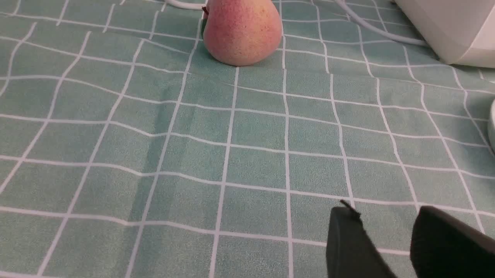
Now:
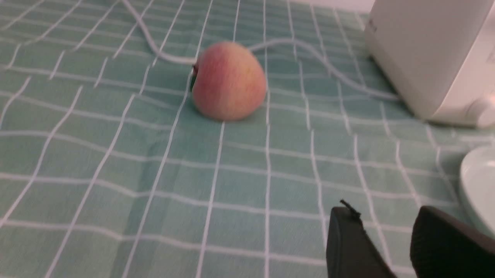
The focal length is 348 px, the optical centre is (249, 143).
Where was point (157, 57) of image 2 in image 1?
[166, 3]
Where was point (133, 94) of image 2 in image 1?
[142, 39]
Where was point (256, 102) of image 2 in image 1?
[271, 45]
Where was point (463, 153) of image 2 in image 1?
[492, 96]
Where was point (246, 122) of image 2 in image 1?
[262, 66]
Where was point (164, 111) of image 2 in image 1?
[175, 55]
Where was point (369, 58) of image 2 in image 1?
[392, 1]
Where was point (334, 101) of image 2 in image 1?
[354, 44]
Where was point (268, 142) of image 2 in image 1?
[285, 86]
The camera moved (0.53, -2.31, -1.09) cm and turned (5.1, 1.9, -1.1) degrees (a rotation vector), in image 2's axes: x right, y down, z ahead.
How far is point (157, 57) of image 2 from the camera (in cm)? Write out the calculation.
Match in image 1: (166, 3)
Lens distortion: small
With the camera's turn undone = (166, 3) rotated by (-5.1, -1.9, 1.1) degrees = (159, 35)
Parallax in y = 35 − 57 = -22 px
Pixels from centre = 35 − 143 = -108 px
Depth = (focal length × move down − pixels from centre × move ahead) / parallax = (348 × (-2.31) − (-108) × (-1.09)) / (-22) = (-803.88 − 117.72) / (-22) = -921.6 / (-22) = 41.9 cm
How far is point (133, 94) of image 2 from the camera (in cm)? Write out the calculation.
Match in image 1: (142, 39)
Lens distortion: small
With the camera's turn undone = (142, 39) rotated by (-5.1, -1.9, 1.1) degrees = (134, 69)
Parallax in y = 69 − 94 = -25 px
Pixels from centre = 69 − 143 = -74 px
Depth = (focal length × move down − pixels from centre × move ahead) / parallax = (348 × (-2.31) − (-74) × (-1.09)) / (-25) = (-803.88 − 80.66) / (-25) = -884.54 / (-25) = 35.4 cm
